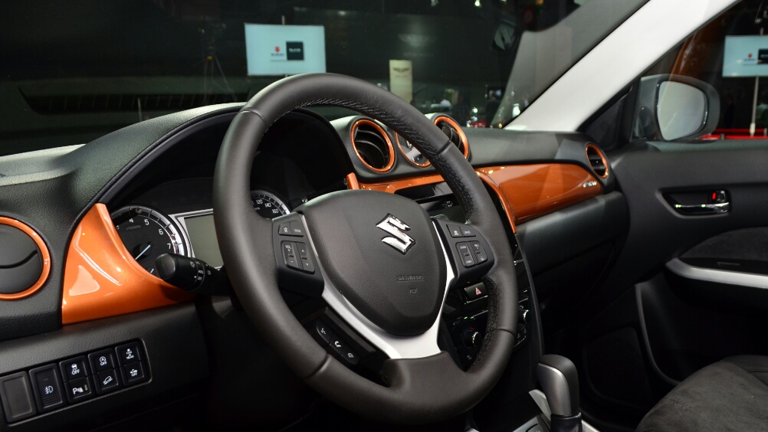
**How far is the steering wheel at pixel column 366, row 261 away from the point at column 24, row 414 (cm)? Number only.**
35

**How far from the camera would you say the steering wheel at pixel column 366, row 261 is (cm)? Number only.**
90

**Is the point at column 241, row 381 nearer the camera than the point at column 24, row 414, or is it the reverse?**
point at column 24, row 414

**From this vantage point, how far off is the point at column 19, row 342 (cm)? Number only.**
88

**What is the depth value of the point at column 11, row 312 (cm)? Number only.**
87

